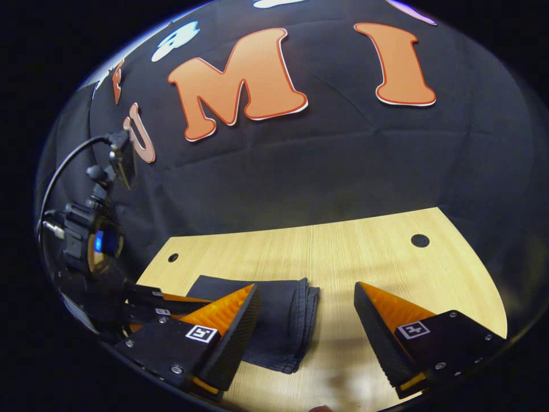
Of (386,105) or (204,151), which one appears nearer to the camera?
(386,105)

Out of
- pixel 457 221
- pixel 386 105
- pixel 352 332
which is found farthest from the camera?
pixel 457 221

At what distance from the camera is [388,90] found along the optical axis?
0.926 ft

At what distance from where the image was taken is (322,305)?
34.7 centimetres

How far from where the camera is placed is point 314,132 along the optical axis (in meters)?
0.408

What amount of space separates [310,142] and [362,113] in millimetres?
156

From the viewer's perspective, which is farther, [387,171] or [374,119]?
[387,171]

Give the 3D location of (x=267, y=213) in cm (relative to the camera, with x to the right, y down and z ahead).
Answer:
(-2.4, 2.7, 60.9)

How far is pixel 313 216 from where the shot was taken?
0.580 meters

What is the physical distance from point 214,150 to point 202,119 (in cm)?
11.4

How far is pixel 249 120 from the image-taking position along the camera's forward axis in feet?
1.377

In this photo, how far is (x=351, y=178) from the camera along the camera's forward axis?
468mm

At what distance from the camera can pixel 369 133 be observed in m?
0.372

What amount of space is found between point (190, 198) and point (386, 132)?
2.259 ft

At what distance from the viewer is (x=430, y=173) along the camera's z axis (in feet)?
1.243

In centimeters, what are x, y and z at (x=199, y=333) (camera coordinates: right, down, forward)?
(-4.3, 7.4, 6.7)

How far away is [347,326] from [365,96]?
580 millimetres

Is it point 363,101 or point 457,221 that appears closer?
point 363,101

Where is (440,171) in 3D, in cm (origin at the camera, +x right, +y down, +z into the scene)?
(47.4, -12.1, 36.2)

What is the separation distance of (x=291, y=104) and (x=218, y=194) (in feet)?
1.295

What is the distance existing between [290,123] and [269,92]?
4.18 inches

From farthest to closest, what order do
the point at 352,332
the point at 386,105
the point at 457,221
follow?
the point at 457,221, the point at 386,105, the point at 352,332

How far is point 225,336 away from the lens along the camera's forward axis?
2.93 inches
